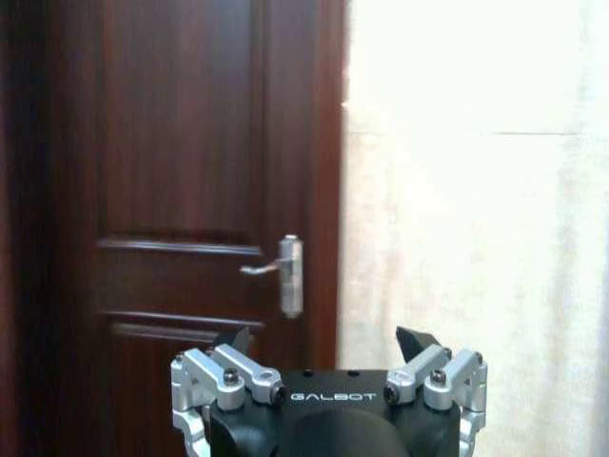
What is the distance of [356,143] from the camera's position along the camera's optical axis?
1.979 ft

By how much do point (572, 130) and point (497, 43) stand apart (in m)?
0.177

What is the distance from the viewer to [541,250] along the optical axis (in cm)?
57.1

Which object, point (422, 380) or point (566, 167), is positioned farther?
point (566, 167)

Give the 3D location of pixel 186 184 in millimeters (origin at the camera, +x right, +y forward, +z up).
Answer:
(-295, 753, 91)

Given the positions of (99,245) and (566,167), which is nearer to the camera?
(566,167)

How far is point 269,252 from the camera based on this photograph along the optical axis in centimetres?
73.5

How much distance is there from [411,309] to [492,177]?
23.8 centimetres

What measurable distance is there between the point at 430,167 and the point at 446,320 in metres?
0.223

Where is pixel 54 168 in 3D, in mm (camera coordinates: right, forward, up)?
(-645, 782, 126)

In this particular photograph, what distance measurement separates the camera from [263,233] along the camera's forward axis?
0.734 meters

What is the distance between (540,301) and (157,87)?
35.12 inches

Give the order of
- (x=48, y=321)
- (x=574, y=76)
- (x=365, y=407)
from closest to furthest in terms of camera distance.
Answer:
(x=365, y=407) → (x=574, y=76) → (x=48, y=321)

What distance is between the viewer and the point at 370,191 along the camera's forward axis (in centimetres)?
60.4

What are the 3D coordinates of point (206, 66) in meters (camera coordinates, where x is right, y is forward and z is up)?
(-0.241, 0.727, 0.296)

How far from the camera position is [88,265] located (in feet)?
2.625

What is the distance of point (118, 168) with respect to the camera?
30.42 inches

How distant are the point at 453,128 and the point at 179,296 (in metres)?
0.679

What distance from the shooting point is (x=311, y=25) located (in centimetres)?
67.7

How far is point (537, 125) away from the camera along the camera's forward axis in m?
0.560

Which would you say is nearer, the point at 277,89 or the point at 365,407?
the point at 365,407

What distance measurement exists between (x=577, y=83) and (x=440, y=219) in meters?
0.290

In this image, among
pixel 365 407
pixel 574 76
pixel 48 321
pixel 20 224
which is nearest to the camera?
pixel 365 407
